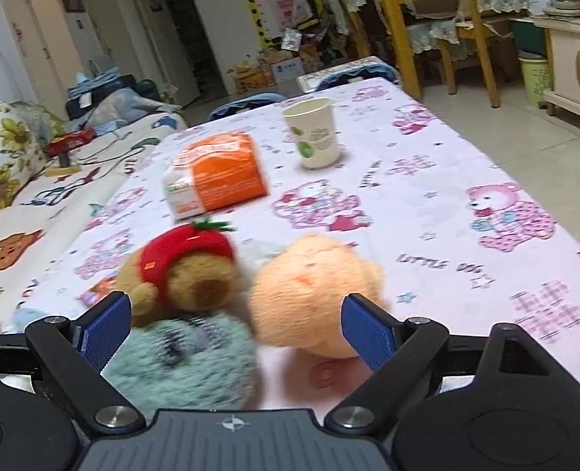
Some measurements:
| deeper of the spot at (x=93, y=92) and the spot at (x=473, y=131) | The spot at (x=93, y=92). |
| the spot at (x=366, y=159) vs the spot at (x=381, y=239) farther | The spot at (x=366, y=159). |
| depth reading for the spot at (x=565, y=86) | 43.6 inches. |
| larger camera distance the spot at (x=198, y=151) or the spot at (x=538, y=23) | The spot at (x=538, y=23). |
| point-to-point distance the spot at (x=93, y=92)–the spot at (x=565, y=86) | 76.6 inches. |
| real distance the spot at (x=473, y=131) to the spot at (x=198, y=151) | 49.5 inches. |
| real distance the spot at (x=381, y=239) to the spot at (x=538, y=23) | 54.2 inches. |
